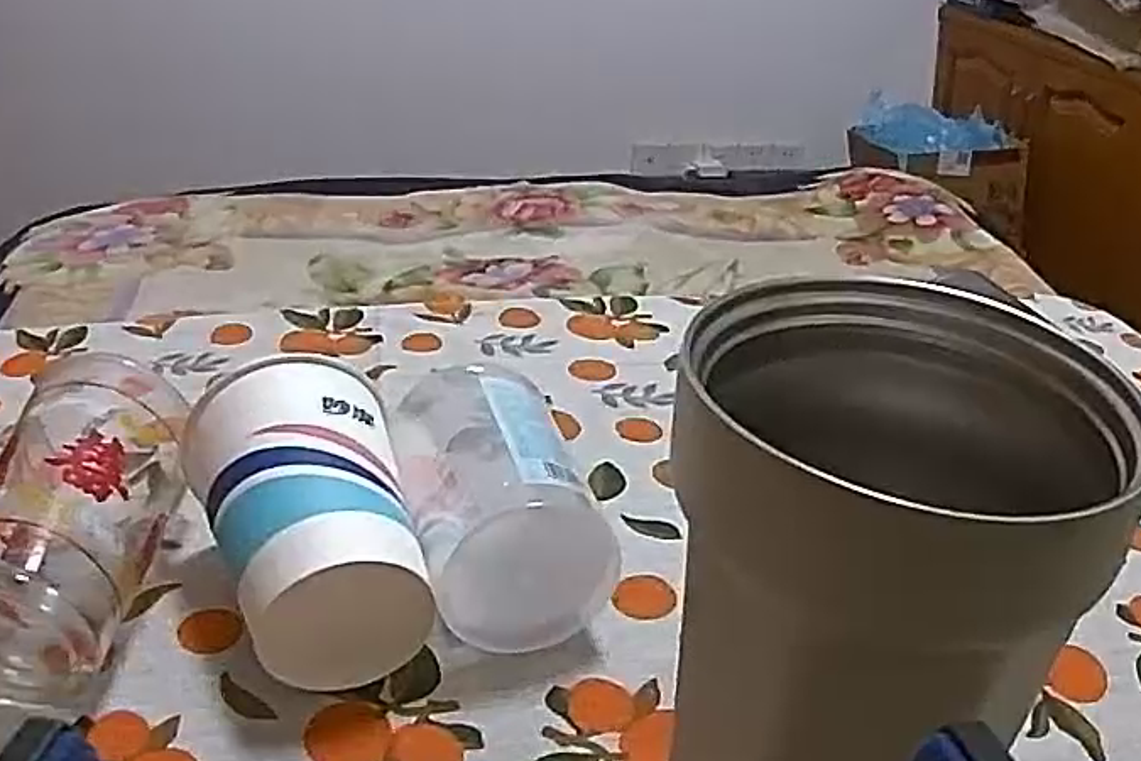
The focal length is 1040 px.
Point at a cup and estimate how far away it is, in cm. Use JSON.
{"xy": [286, 452], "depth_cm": 28.9}
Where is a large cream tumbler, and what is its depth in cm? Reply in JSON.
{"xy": [906, 428], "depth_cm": 21.3}
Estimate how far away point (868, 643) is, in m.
0.155
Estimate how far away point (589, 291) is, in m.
1.207
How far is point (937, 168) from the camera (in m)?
1.901
